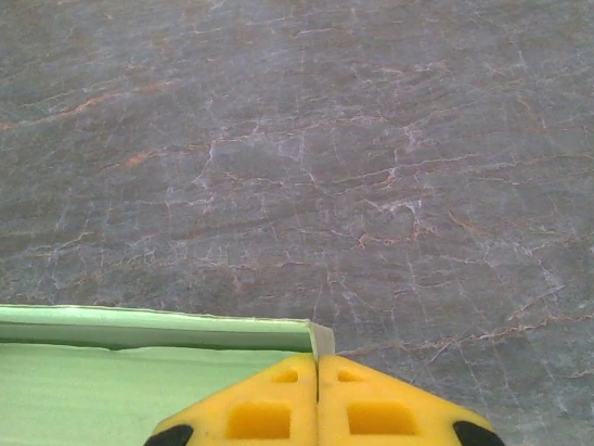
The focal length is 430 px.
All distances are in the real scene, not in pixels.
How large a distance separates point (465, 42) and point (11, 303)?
39.5 cm

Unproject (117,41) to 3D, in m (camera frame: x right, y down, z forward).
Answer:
(-0.198, -0.201, 0.473)

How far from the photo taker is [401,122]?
308mm

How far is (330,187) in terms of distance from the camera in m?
0.280

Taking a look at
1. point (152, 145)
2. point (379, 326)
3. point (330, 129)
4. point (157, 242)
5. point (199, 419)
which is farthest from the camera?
point (152, 145)

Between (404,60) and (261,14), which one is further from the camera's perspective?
(261,14)

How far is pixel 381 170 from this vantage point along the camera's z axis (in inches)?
11.07

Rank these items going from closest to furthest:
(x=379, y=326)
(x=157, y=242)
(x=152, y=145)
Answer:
1. (x=379, y=326)
2. (x=157, y=242)
3. (x=152, y=145)

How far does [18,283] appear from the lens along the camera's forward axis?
273 millimetres

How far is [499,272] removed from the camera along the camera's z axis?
0.219 metres

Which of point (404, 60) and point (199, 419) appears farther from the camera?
point (404, 60)

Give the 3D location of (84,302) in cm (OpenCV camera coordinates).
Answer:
(-12.5, 4.7, 25.6)

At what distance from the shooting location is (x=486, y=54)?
0.344 meters

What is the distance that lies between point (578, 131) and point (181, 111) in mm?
304

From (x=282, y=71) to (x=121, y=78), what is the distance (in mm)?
162

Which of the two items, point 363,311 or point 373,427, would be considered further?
point 363,311

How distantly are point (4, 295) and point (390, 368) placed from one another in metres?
0.237

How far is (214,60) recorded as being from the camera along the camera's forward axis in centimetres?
41.2

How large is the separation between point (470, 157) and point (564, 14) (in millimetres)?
213

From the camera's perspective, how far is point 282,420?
7.2 cm

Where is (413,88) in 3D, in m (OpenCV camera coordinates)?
(0.093, -0.107, 0.332)

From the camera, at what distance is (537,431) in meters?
0.172

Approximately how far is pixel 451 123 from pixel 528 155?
0.191 feet
